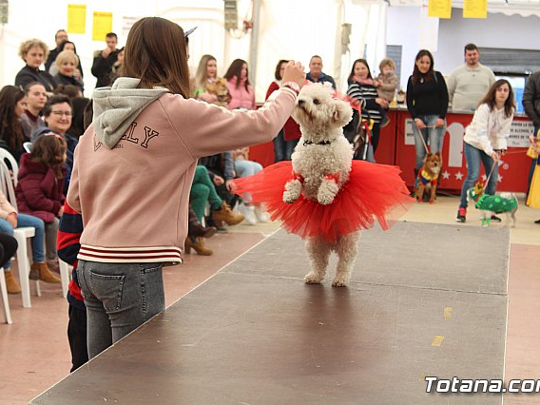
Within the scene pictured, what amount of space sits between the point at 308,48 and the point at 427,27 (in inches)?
145

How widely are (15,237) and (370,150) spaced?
5.83 metres

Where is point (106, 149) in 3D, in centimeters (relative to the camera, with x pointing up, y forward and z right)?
(15, 249, -46)

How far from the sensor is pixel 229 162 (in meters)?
8.00

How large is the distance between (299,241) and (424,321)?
149 cm

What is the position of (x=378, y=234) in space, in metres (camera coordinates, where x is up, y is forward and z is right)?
(-0.16, 4.34, 0.53)

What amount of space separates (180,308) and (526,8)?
11.1 metres

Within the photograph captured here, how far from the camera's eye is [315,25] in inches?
425

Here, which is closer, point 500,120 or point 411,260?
point 411,260

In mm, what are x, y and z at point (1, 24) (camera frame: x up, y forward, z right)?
(2033, 10137, -3063)

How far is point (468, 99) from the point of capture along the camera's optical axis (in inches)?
429

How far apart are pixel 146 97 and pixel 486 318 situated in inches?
49.8

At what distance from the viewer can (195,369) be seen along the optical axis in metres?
2.18

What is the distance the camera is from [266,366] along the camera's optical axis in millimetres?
2238

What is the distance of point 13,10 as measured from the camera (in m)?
10.2

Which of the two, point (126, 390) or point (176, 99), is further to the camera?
point (176, 99)

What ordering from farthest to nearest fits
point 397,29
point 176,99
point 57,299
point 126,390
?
1. point 397,29
2. point 57,299
3. point 176,99
4. point 126,390

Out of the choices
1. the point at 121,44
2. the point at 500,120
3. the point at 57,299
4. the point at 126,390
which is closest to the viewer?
the point at 126,390

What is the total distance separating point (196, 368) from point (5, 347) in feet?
8.36

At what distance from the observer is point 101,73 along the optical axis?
9871 millimetres

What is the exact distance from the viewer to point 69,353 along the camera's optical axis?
14.3ft

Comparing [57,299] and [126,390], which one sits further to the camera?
[57,299]

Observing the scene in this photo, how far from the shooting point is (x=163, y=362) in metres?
2.22
